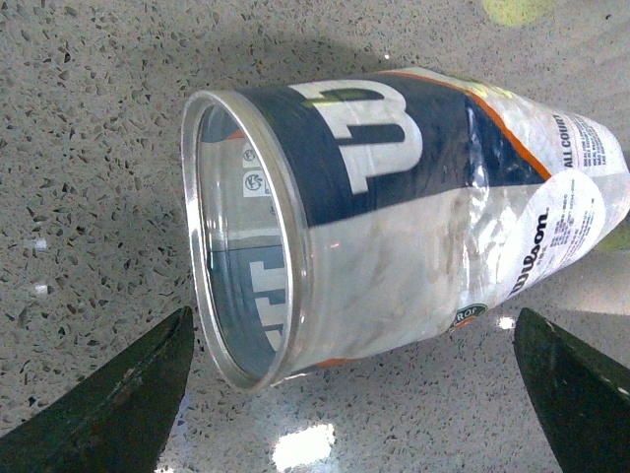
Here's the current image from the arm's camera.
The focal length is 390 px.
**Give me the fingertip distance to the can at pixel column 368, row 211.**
32 mm

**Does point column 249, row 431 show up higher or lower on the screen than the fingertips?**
lower

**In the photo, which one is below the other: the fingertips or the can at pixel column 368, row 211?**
the fingertips

